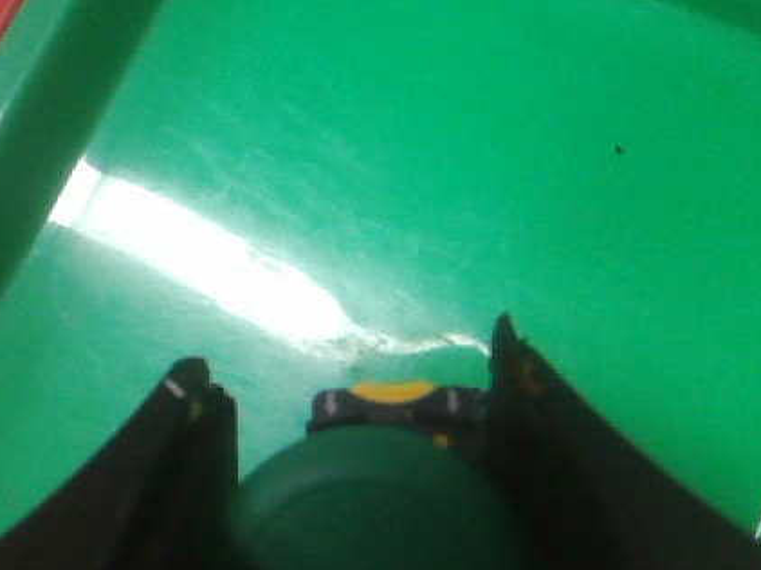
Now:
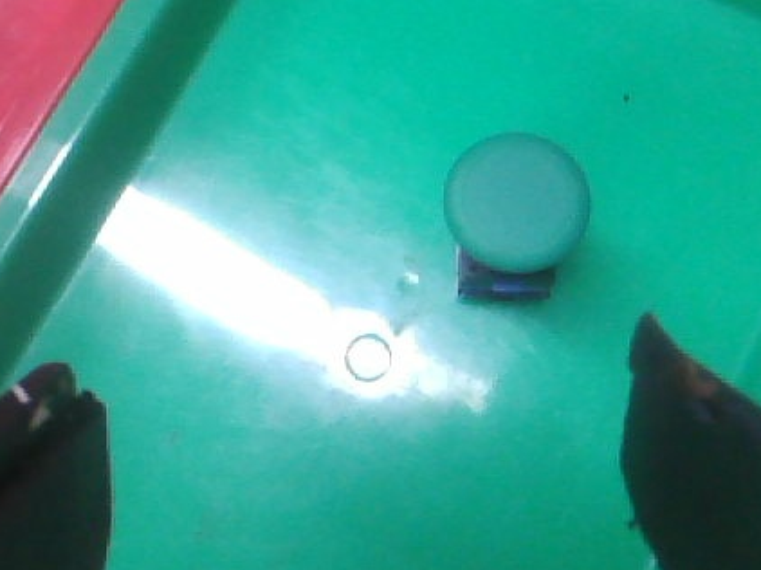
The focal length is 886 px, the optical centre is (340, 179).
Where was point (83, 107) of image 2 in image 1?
out of view
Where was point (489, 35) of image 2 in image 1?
[447, 75]
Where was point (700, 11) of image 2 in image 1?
[704, 37]
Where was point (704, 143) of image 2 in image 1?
[714, 202]
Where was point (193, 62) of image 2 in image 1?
[89, 122]
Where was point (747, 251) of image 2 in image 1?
out of view
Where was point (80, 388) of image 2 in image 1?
on the gripper
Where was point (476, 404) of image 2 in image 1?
hidden
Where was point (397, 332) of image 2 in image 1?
hidden
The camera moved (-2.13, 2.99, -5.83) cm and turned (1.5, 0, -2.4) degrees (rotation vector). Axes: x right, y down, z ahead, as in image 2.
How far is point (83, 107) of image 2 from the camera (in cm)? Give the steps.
Same point in image 1: out of view, so can't triangulate
Depth ≈ 30.2 cm
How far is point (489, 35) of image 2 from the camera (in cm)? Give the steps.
Same point in image 1: (447, 75)
Lens distortion: small
Corrected for the turn = (447, 75) rotated by (-1.5, 0, 2.4) degrees = (450, 103)
Parallax in y = 103 - 35 = 68 px
Pixels from centre = 103 - 179 = -76 px
Depth = (focal length · move down - pixels from centre · move ahead) / parallax = (886 · 2.99 - (-76) · (-5.83)) / 68 = (2649.14 - 443.08) / 68 = 2206.06 / 68 = 32.4 cm
